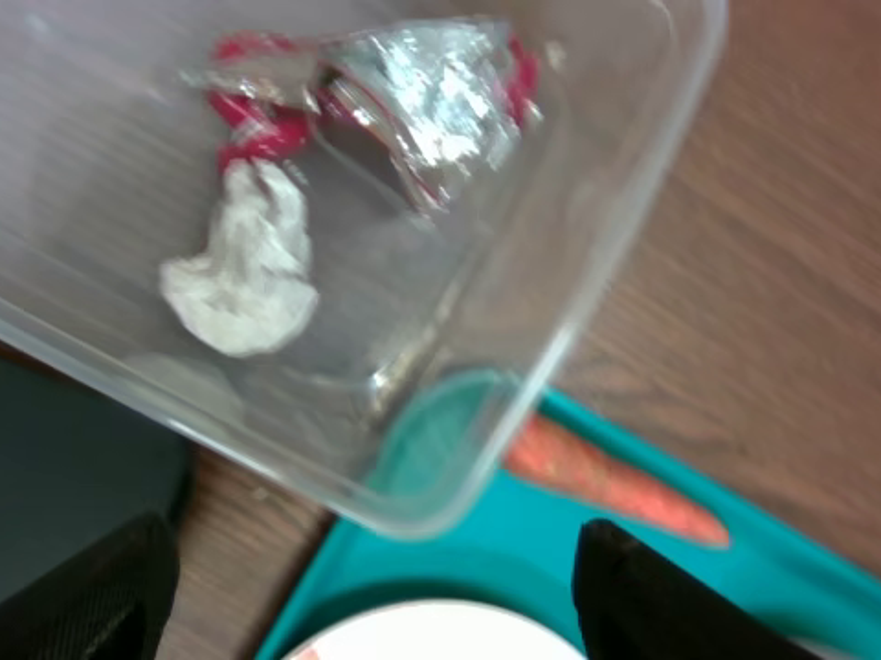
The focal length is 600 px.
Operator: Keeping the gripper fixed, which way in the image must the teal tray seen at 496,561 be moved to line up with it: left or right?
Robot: left
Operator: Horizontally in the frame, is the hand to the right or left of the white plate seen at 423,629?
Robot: left
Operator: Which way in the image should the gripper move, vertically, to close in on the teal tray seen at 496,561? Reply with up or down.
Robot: down
